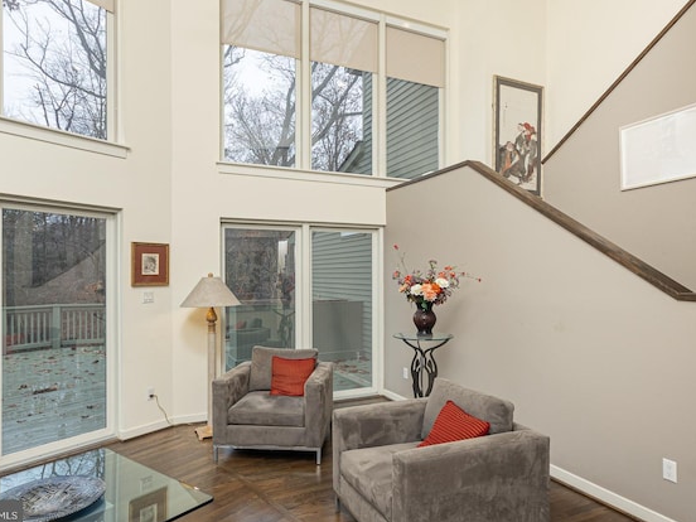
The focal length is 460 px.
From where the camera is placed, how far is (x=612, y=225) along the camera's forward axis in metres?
3.92

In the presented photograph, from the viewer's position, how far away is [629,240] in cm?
374

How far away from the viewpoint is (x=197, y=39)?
426cm

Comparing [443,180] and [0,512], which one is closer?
[0,512]

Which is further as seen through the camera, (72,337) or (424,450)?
(72,337)

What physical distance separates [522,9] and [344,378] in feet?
15.5

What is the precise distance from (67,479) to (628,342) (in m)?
3.13

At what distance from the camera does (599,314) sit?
111 inches

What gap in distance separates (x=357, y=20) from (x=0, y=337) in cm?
459

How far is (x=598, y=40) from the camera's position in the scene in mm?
4816

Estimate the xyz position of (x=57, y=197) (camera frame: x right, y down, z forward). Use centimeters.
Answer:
(-219, -48, 339)

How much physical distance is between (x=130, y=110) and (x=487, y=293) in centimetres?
336

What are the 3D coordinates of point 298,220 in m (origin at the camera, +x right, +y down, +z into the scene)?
(-0.52, -0.42, 4.72)

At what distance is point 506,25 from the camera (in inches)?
208

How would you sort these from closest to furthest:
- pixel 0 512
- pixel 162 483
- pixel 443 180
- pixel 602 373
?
pixel 0 512 → pixel 162 483 → pixel 602 373 → pixel 443 180

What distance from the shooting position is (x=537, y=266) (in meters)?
3.22

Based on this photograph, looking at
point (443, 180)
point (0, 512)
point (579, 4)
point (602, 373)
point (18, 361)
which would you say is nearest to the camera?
point (0, 512)

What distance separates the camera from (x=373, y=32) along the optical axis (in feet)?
17.1

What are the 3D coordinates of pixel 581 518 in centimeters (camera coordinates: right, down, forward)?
(133, 147, 263)

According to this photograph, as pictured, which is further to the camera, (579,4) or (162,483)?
(579,4)

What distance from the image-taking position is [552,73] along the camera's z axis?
5422 millimetres

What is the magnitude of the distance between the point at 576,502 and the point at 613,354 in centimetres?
94

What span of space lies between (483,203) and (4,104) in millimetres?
3625
